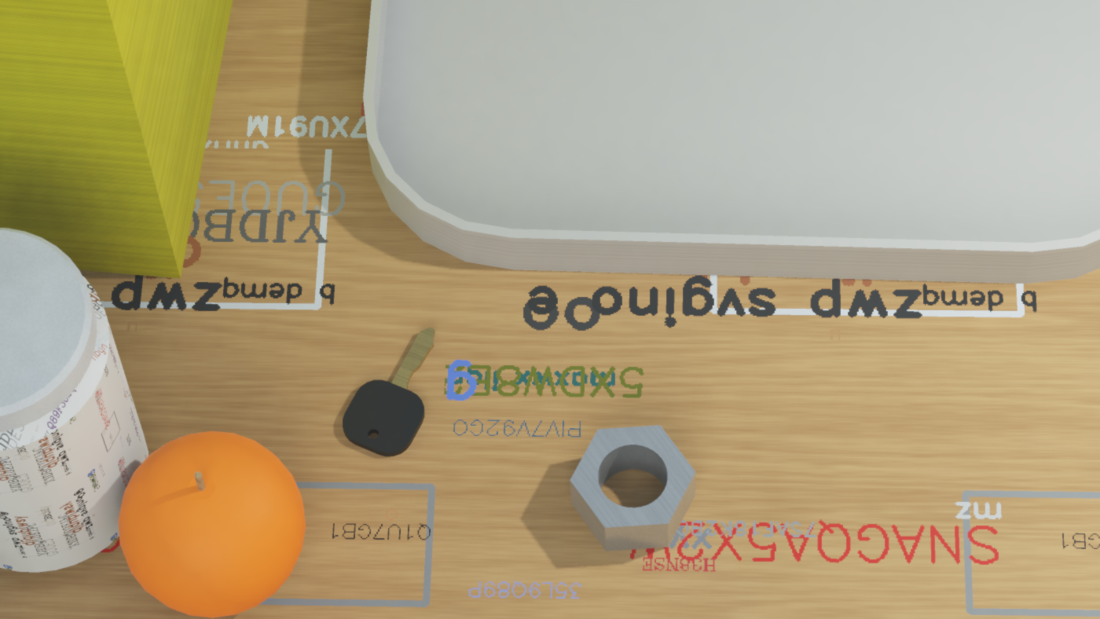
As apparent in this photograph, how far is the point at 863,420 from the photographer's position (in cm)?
118.0

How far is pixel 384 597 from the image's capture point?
3.779 feet

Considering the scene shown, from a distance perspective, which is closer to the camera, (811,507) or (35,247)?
(35,247)

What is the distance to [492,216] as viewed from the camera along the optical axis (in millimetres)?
1221

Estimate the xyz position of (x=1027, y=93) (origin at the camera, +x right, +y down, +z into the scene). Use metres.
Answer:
(0.182, -0.082, 1.240)

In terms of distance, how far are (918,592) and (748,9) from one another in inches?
9.85

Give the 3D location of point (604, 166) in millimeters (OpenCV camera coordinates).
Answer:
(21, -54, 1230)

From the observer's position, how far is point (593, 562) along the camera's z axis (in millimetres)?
1156

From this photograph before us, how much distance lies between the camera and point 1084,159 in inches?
48.24

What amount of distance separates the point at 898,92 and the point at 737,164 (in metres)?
0.07

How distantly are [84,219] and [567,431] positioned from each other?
19.2cm

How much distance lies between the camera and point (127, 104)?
1108 mm

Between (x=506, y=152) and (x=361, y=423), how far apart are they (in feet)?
0.41

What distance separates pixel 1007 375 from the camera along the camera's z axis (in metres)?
1.19

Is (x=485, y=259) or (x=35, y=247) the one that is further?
(x=485, y=259)

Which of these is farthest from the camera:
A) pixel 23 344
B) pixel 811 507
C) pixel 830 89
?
pixel 830 89

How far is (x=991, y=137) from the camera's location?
4.038 feet
